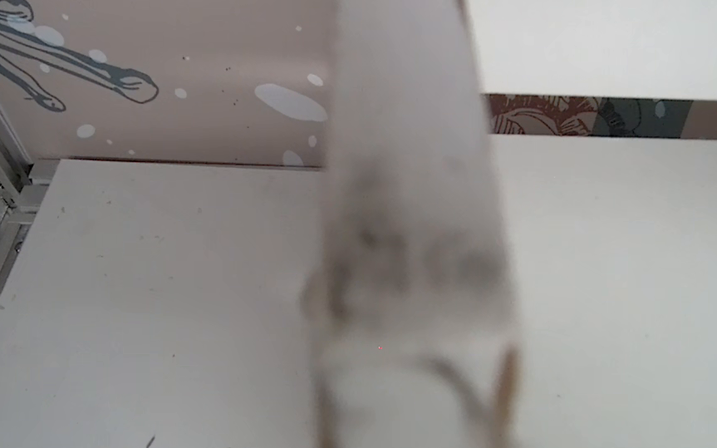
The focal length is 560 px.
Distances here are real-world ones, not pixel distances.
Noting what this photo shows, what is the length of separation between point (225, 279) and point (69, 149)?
214 millimetres

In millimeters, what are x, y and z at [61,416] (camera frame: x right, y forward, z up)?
(-198, 385, -121)

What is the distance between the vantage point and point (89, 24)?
1.442 feet

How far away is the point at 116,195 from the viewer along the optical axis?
1.601 feet

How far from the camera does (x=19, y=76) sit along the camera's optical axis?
1.553ft

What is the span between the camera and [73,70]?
469mm

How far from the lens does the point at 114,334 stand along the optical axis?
417 millimetres

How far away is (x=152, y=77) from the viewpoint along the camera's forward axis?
473 millimetres

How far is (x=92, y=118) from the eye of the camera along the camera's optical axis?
1.655 ft

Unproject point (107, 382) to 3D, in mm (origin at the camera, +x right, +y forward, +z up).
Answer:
(-173, 397, -103)

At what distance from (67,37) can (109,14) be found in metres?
0.04

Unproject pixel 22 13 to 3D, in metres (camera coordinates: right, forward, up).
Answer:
(-0.254, 0.432, 0.149)

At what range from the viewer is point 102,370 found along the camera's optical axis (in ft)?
1.32

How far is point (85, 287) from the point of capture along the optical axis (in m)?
0.44

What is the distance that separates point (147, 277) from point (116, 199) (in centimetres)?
8.2
